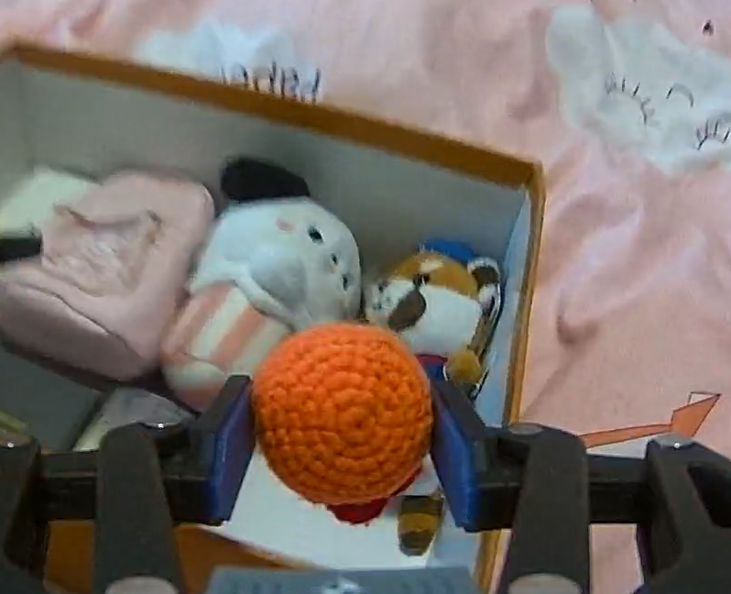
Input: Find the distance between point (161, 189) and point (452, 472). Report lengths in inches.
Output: 11.1 in
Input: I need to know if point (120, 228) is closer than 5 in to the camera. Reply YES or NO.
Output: NO
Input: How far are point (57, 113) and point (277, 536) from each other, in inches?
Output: 10.2 in
